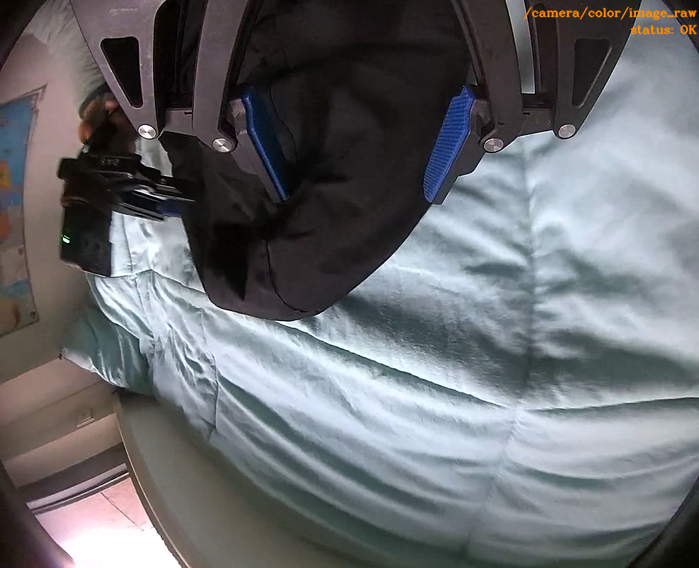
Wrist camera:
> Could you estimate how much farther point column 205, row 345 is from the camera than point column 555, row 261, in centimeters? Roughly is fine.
around 21 centimetres
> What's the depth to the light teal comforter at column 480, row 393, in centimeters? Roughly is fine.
around 11 centimetres
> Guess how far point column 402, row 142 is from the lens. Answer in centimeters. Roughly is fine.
around 10 centimetres
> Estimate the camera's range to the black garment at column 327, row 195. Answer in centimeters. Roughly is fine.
around 12 centimetres
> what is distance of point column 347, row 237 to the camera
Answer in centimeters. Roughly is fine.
around 12 centimetres
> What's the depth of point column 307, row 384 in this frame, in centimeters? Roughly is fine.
around 19 centimetres
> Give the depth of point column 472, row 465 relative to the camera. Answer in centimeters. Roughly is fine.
around 11 centimetres
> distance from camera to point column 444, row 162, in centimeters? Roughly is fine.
around 9 centimetres
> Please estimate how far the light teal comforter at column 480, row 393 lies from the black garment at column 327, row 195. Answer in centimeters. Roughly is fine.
around 12 centimetres
